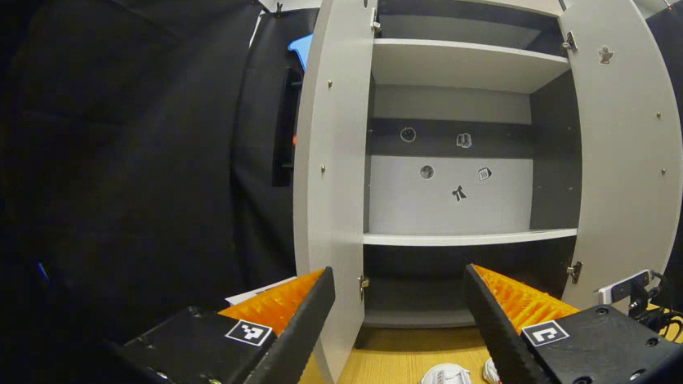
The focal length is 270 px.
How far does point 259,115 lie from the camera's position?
0.943 meters

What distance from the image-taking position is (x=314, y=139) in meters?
0.226

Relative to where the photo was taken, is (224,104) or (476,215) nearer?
(476,215)

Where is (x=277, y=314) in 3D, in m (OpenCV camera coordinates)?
(-0.033, 0.065, 0.108)

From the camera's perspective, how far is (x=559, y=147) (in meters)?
0.436

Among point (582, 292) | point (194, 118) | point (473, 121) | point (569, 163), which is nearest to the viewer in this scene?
point (582, 292)

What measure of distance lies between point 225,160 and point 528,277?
1056 millimetres

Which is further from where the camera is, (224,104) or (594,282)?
(224,104)

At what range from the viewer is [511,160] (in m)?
0.590

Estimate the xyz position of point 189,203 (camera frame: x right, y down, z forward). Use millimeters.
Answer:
(-504, 62, 751)

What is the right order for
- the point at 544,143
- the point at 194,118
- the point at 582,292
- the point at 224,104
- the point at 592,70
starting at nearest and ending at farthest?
the point at 592,70 < the point at 582,292 < the point at 544,143 < the point at 194,118 < the point at 224,104

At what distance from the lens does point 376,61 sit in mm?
530

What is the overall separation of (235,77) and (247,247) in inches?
29.26

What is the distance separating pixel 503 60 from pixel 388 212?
20.61 inches

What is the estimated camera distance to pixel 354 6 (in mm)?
280

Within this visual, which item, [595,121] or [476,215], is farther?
[476,215]

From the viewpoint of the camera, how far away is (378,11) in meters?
0.486

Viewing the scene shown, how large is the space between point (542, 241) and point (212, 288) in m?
1.043

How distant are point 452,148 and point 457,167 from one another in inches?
2.42

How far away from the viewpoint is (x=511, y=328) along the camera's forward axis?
0.071 meters

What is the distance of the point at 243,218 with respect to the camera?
97.0cm

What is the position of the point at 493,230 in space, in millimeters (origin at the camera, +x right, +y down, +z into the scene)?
(410, 137, 632)

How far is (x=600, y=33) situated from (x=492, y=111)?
39.8 cm
